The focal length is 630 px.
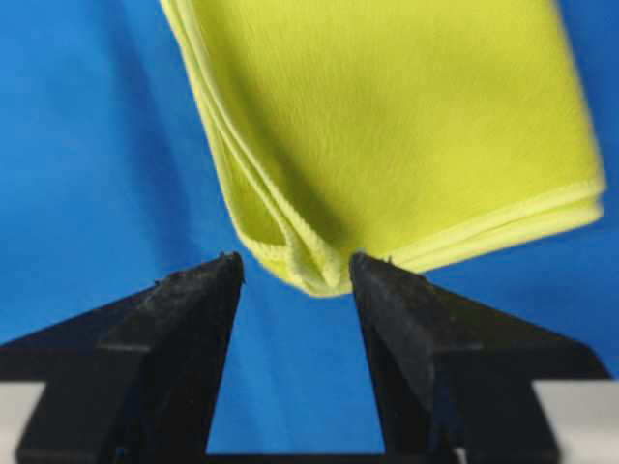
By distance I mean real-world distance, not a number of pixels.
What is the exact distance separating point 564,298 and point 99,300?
0.627ft

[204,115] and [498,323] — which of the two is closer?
[498,323]

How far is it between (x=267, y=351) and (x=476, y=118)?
0.125m

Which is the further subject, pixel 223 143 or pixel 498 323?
pixel 223 143

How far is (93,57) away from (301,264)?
129mm

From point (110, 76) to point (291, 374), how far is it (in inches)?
5.81

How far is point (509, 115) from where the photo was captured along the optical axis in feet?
0.777

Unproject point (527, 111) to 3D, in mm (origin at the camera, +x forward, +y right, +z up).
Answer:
(235, 83, 49)

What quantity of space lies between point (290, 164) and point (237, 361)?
85 mm

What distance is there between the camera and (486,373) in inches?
3.02

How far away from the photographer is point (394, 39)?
9.60 inches

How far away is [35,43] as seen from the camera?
10.70 inches

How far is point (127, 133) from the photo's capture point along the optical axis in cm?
26.7

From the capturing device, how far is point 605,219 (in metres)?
0.245

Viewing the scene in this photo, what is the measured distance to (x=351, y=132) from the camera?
24.7cm

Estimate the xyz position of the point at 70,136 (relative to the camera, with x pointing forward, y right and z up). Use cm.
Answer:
(27.0, -10.1, 4.5)

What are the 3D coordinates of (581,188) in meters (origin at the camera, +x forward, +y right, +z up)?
(0.228, 0.100, 0.019)

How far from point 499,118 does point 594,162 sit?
3.8cm

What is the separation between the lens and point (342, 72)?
24.7cm

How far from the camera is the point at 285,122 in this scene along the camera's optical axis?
0.817 ft

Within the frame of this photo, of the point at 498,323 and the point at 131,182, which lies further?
the point at 131,182
